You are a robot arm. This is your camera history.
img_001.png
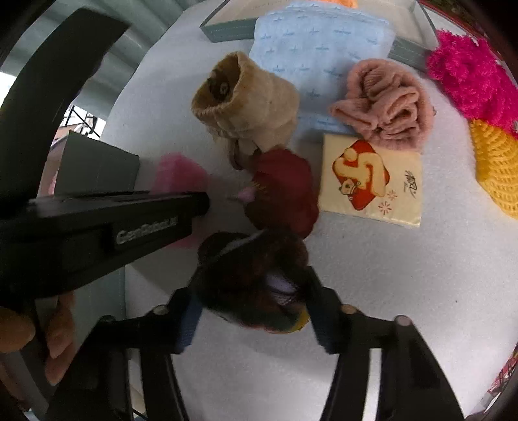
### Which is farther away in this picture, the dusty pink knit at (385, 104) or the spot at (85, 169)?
the spot at (85, 169)

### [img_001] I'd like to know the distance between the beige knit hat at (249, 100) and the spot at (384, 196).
about 9.3 cm

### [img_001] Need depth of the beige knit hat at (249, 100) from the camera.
about 8.2 cm

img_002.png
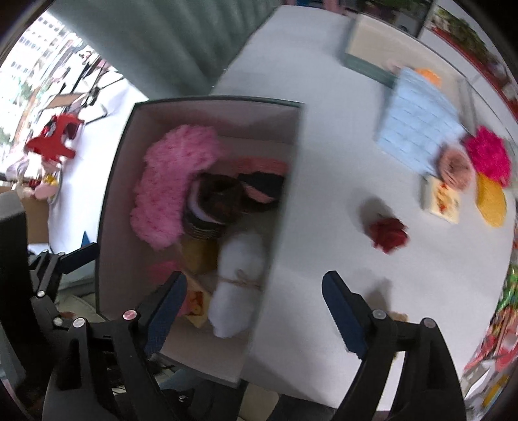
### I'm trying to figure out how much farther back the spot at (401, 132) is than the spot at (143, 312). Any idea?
about 12.9 cm

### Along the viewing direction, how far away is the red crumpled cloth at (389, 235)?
about 20.5 cm

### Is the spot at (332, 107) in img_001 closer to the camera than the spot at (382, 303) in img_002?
yep

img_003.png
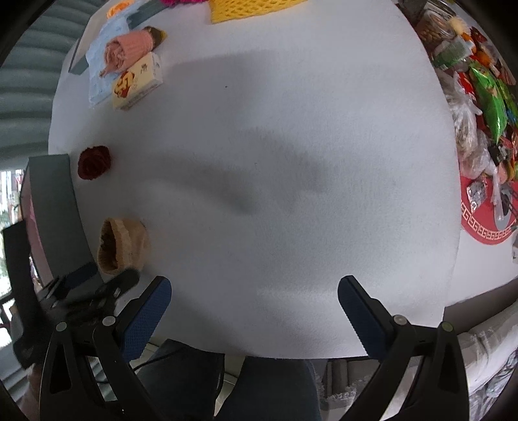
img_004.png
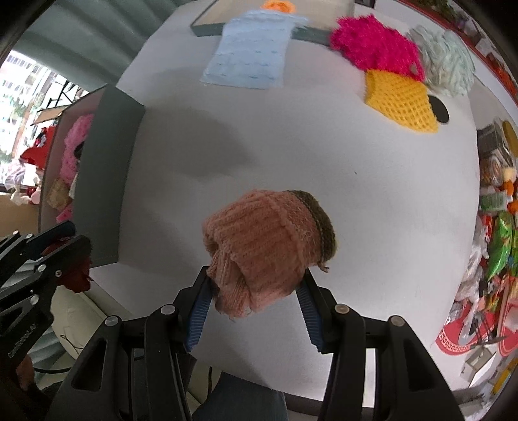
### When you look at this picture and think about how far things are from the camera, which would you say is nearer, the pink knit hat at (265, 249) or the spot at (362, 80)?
the pink knit hat at (265, 249)

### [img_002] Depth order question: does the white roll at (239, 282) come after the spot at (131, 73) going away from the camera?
nope

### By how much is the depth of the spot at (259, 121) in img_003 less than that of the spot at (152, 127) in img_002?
7.1 cm

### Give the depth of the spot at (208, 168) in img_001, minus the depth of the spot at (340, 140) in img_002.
-7.9 cm

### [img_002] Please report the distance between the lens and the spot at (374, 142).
about 23.6 cm

